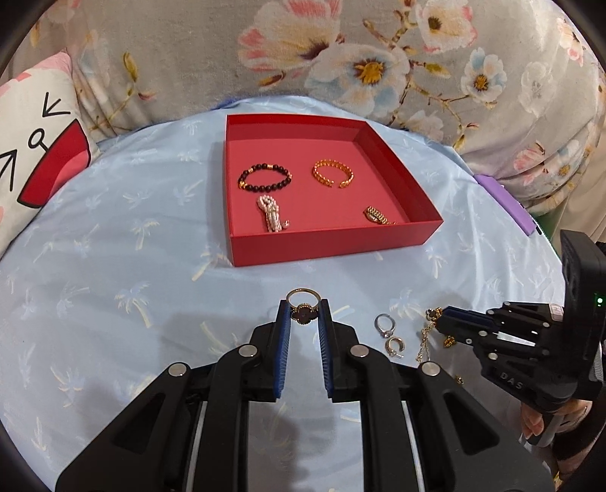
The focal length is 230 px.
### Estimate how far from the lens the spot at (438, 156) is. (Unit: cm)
Approximately 44 cm

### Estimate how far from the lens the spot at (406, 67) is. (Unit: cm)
Approximately 34 cm

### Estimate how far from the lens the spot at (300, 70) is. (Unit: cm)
Approximately 35 cm

